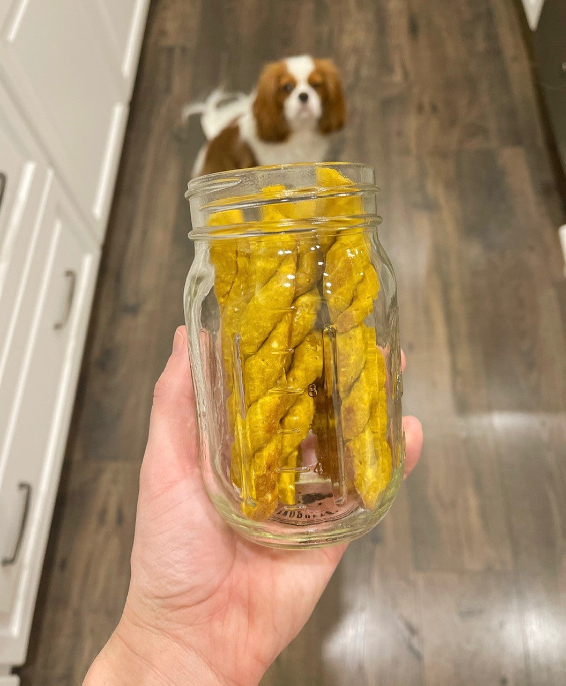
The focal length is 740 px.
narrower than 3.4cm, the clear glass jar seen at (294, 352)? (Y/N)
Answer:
N
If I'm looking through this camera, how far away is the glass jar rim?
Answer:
24.7cm
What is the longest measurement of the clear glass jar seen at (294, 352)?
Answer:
13.2cm
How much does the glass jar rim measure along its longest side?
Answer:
6.4cm
